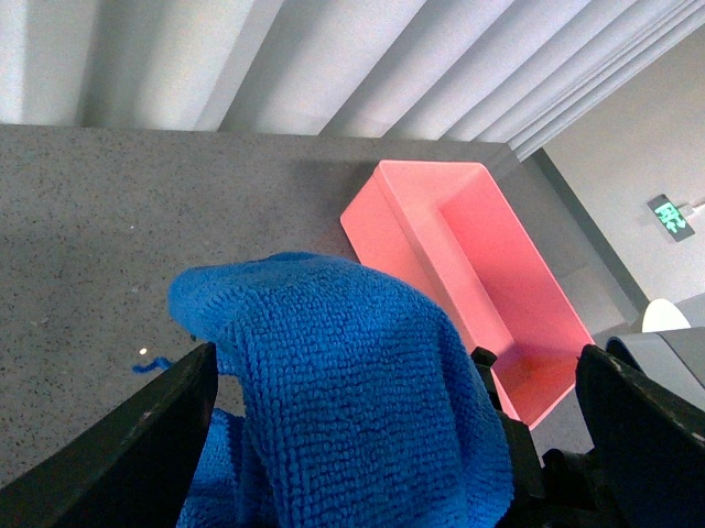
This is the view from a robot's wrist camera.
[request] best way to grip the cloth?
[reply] pinch a raised fold
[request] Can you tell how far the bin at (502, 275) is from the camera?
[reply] The bin at (502, 275) sits about 65.5 centimetres away.
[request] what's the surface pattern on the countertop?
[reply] fine speckles
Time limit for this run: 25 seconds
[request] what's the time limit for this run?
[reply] 25 seconds
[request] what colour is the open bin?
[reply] pink
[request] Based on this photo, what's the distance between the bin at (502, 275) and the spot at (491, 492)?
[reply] I'd say 57.1 centimetres.
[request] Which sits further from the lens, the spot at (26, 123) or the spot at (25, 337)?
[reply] The more distant is the spot at (26, 123).
